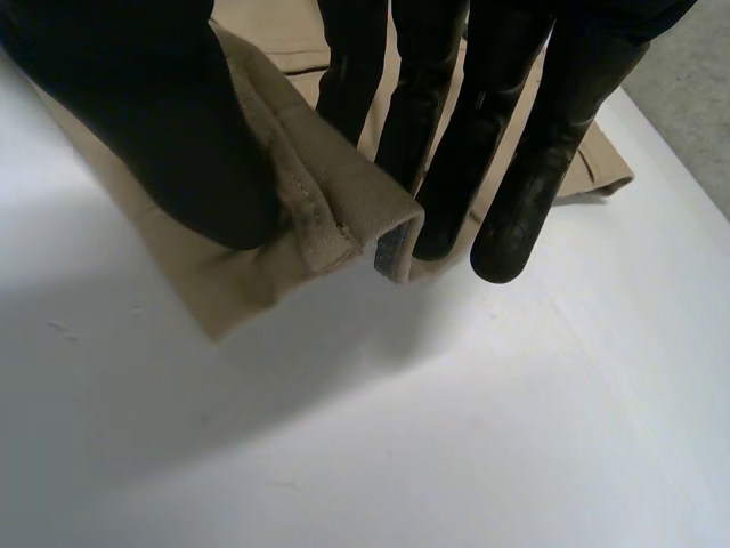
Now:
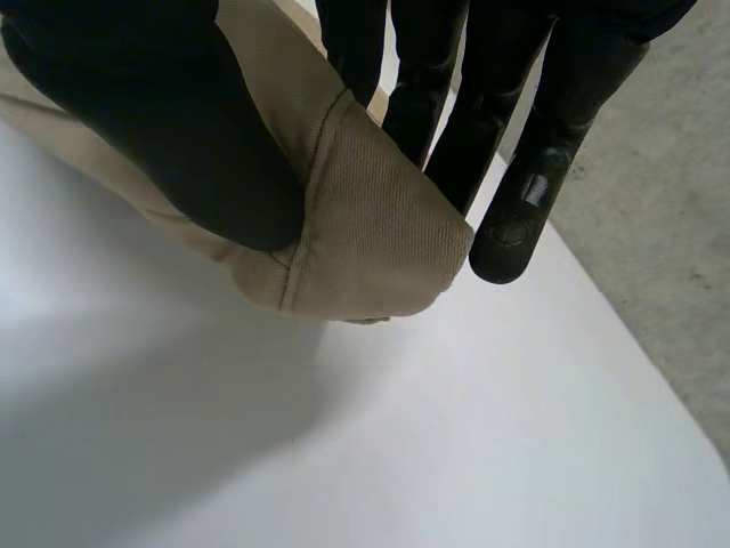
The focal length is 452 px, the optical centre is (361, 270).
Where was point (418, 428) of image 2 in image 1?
[625, 350]
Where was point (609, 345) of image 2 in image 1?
out of view
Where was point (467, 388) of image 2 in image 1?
[659, 324]
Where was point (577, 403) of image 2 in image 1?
out of view
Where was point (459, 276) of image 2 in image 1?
[632, 220]
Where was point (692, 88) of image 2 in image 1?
out of view
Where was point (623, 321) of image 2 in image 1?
out of view
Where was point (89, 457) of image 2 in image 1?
[387, 310]
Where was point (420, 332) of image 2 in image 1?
[610, 264]
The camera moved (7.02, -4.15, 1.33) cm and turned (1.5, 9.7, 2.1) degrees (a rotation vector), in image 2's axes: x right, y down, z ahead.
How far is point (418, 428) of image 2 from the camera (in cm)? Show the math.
Same point in image 1: (625, 350)
Lens distortion: small
With the camera's turn undone = (625, 350) rotated by (-1.5, -9.7, -2.1) degrees = (534, 348)
Shift in x = 534 - 418 = 116 px
Pixels from centre = 534 - 361 = 173 px
Depth = (focal length * move right - pixels from centre * move ahead) / shift = (452 * 7.02 - 173 * 1.33) / 116 = (3173.04 - 230.09) / 116 = 2942.95 / 116 = 25.4 cm
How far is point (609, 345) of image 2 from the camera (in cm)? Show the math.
Same point in image 1: out of view, so can't triangulate
Estimated depth ≈ 53.8 cm
